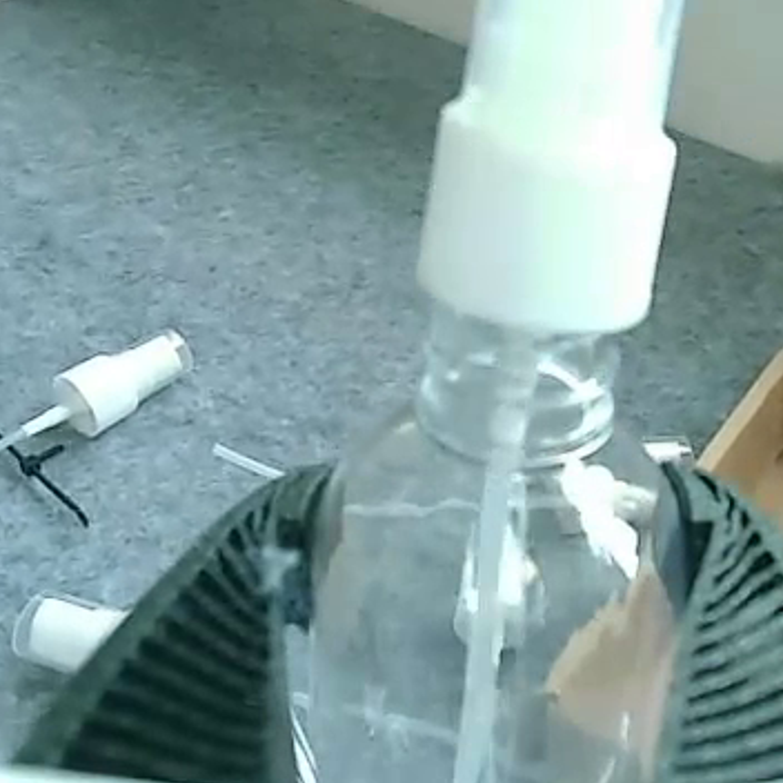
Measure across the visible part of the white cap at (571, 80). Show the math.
Actual span ≈ 1.8 cm
Edge pixels: (469, 63), (666, 96)
Span in pixels = sqrt((666 - 469)^2 + (96 - 63)^2) = 200 px
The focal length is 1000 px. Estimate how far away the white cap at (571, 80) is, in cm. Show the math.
Depth = focal length * actual span / span in pixels = 1000 * 1.8 / 200 = 9.0 cm
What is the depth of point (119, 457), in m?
0.324
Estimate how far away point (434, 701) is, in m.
0.104
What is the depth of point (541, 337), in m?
0.095
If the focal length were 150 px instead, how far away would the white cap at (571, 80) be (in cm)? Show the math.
Depth = focal length * actual span / span in pixels = 150 * 1.8 / 200 = 1.4 cm
